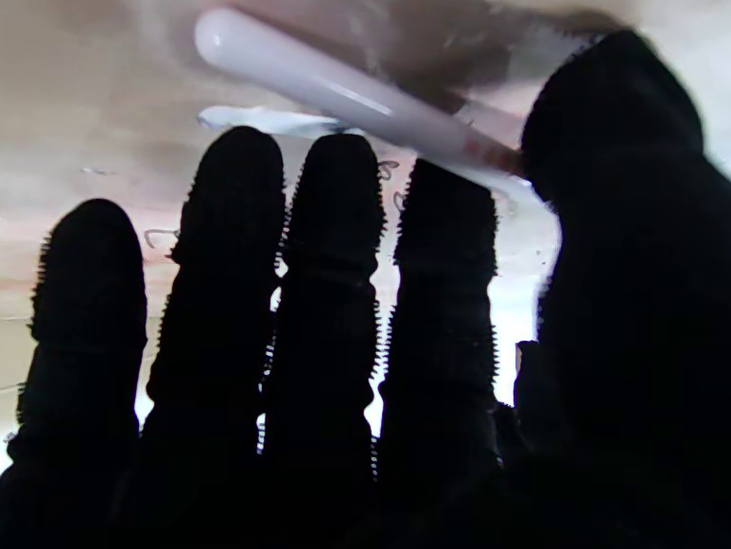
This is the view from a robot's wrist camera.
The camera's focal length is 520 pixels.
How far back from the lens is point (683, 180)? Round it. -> 6 centimetres
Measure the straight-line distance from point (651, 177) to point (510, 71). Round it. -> 5 centimetres
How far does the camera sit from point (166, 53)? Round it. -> 8 centimetres
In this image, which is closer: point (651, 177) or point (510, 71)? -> Point (651, 177)
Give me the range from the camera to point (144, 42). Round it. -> 8 centimetres
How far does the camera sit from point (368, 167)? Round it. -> 10 centimetres
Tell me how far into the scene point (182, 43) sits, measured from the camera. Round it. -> 8 centimetres
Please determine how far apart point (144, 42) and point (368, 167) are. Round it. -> 5 centimetres
